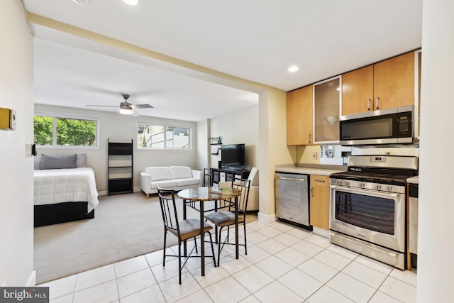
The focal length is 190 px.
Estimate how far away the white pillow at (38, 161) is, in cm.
478.7
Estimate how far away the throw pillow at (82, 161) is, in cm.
537.1
